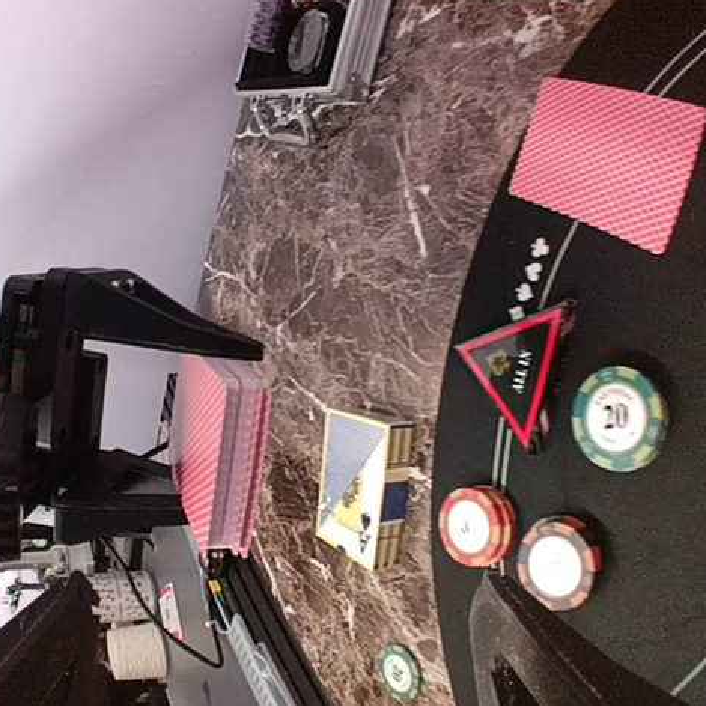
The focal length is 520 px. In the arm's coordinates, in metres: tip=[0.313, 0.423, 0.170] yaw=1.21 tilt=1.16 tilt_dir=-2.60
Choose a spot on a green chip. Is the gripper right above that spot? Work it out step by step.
Green chip: pixel (402, 678)
Going straight down, the gripper lands at: (625, 506)
Error right in the picture: about -0.137 m
Error up in the picture: about -0.123 m
Picture right, in the arm's axes = (cos(yaw), sin(yaw)) = (cos(1.21), sin(1.21)) = (0.353, 0.936)
Picture up, in the arm's axes = (-sin(yaw), cos(yaw)) = (-0.936, 0.353)
Move = error right * picture right + error up * picture up = -0.137 * (0.353, 0.936) + (-0.123) * (-0.936, 0.353) = (0.067, -0.172) m
Goal = tip + move = (0.313, 0.423) + (0.067, -0.172) = (0.380, 0.251) m
Distance to move = sqrt(0.067^2 + (-0.172)^2) = 0.185 m
Lined up (within 0.02 m)? 0.185 >= 0.02, so no
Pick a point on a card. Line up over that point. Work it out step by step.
Card: pixel (608, 152)
Going straight down, the gripper lands at: (625, 506)
Error right in the picture: about 0.012 m (measured parallel to the ground, though from here the point appears left of the landing spot)
Error up in the picture: about 0.147 m
Picture right, in the arm's axes = (cos(yaw), sin(yaw)) = (cos(1.21), sin(1.21)) = (0.353, 0.936)
Picture up, in the arm's axes = (-sin(yaw), cos(yaw)) = (-0.936, 0.353)
Move = error right * picture right + error up * picture up = 0.012 * (0.353, 0.936) + 0.147 * (-0.936, 0.353) = (-0.133, 0.063) m
Goal = tip + move = (0.313, 0.423) + (-0.133, 0.063) = (0.180, 0.486) m
Distance to move = sqrt((-0.133)^2 + 0.063^2) = 0.147 m
Lined up to begin with (within 0.02 m)? 0.147 >= 0.02, so no
